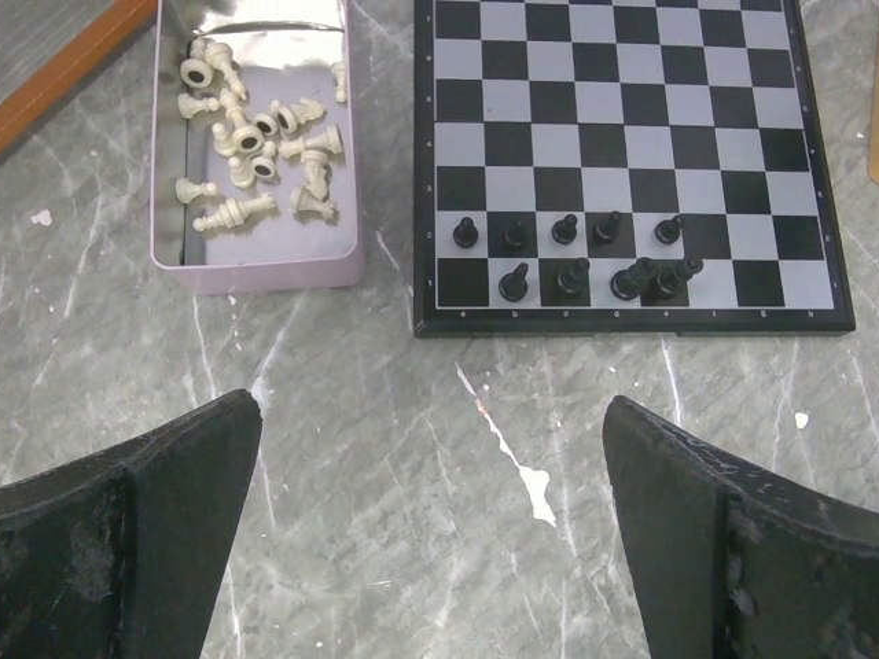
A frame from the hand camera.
Q1. If the hand keeps moving straight where it points, how far until the fingertips are level with the board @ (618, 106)? In mm, please.
A1. 292

Q2. How far do the fingertips need to slide left or right to match up with the black pawn @ (512, 282)? In mm, please.
A2. right by 40

Q3. distance left right from fingers to the board? In mm, please.
A3. right by 115

Q4. Is the gripper going to be short of the black pawn @ (512, 282) even after moving 400 millimeters in the direction it points?
A4. no

